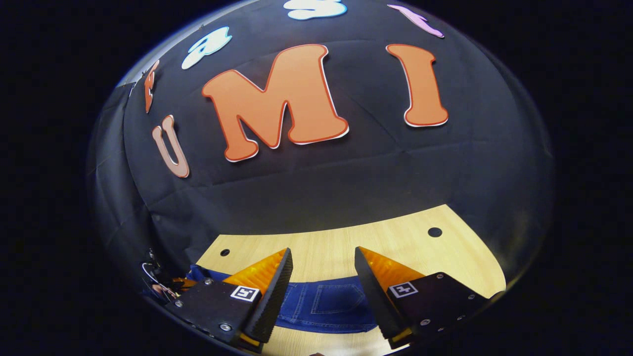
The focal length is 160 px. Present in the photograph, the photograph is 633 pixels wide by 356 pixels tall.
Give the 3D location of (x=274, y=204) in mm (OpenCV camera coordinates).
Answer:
(-146, 90, 525)

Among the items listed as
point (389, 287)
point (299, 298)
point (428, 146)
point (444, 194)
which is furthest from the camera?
point (444, 194)

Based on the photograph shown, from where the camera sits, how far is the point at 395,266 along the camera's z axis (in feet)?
0.316

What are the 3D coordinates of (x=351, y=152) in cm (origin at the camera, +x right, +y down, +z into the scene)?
(9.2, -8.9, 40.0)

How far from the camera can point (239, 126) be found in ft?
1.209

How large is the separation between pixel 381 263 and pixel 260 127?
40.8cm

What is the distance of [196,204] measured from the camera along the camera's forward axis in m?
0.571

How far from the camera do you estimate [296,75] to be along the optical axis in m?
0.291

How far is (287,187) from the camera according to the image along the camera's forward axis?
0.478m

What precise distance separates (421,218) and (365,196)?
265 mm

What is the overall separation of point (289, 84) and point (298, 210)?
44.2 centimetres

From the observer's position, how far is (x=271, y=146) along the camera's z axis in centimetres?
40.1

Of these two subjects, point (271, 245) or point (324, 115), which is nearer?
point (324, 115)

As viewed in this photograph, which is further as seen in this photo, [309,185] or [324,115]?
[309,185]

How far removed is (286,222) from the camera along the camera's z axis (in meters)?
0.576

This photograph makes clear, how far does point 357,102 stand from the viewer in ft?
1.059

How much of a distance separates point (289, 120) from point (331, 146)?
0.131 meters

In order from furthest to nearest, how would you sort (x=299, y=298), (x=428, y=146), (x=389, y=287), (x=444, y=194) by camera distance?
(x=444, y=194), (x=428, y=146), (x=299, y=298), (x=389, y=287)

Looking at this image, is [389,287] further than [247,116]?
No

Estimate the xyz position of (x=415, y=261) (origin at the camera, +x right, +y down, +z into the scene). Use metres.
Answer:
(0.296, 0.269, 0.345)

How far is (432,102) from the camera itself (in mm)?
287

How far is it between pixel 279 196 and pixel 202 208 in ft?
1.399

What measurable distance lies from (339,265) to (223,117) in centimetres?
60.8
